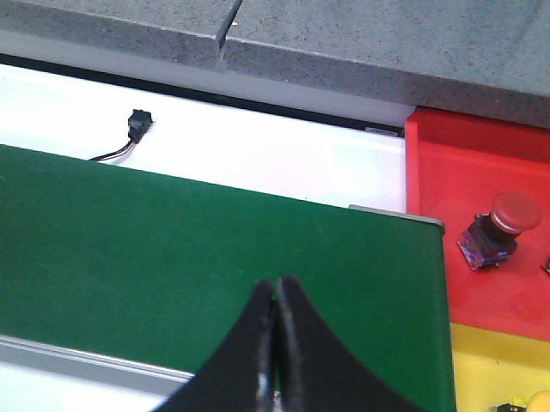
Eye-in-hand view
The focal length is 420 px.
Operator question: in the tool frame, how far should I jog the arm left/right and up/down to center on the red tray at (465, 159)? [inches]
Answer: Right 8.6 in; down 2.3 in.
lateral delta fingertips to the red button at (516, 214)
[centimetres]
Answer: Right 19.6 cm.
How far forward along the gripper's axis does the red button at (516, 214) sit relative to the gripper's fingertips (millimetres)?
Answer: 215 mm.
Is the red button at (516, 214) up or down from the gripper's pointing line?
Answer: Down.
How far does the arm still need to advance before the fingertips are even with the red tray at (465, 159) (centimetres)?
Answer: 36.5 cm.
